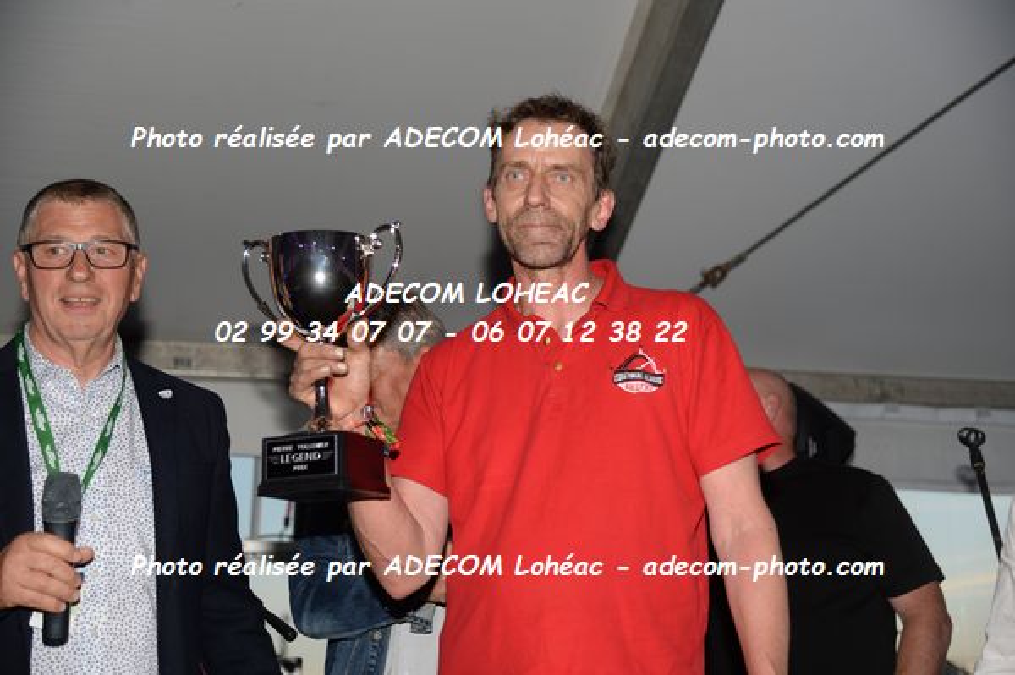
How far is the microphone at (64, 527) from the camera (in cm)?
198.0
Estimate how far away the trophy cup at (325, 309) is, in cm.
198.0
